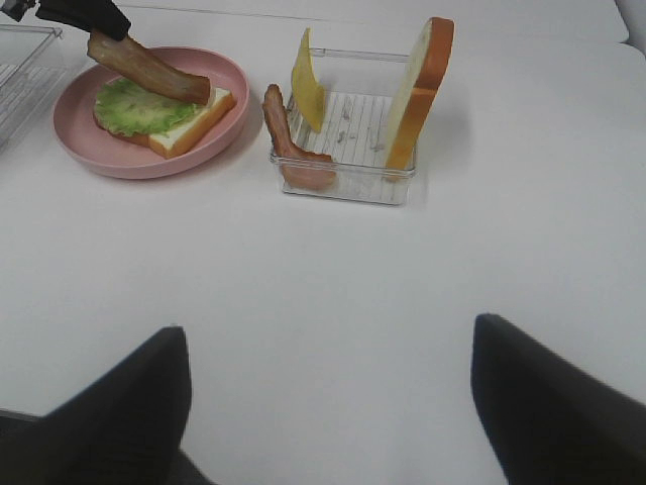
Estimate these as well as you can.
Query: Depth to the spot at pixel 211,336, please.
a. 0.198 m
b. 0.774 m
c. 0.391 m
Result: c.
Query: The spot at pixel 535,317 to the spot at pixel 77,348, how far?
a. 0.354 m
b. 0.219 m
Result: a.
Query: At what distance from the camera does the spot at pixel 432,310 appear?
a. 0.269 m
b. 0.404 m
c. 0.606 m
Result: b.
Query: how far is the spot at pixel 590,86 from the spot at pixel 636,452 in real life
a. 1.604 m
b. 0.627 m
c. 1.003 m
Result: b.
Query: Which is farther from the spot the photo was taken from, the spot at pixel 590,86 or the spot at pixel 77,348?
a. the spot at pixel 77,348
b. the spot at pixel 590,86
Result: b.
Query: I need to know which of the spot at pixel 636,452 and the spot at pixel 535,317 is farther from the camera.
a. the spot at pixel 636,452
b. the spot at pixel 535,317
Result: b.
Query: What's the range from the camera to the spot at pixel 452,409?
a. 3.565 m
b. 0.763 m
c. 0.353 m
d. 1.649 m
Result: c.
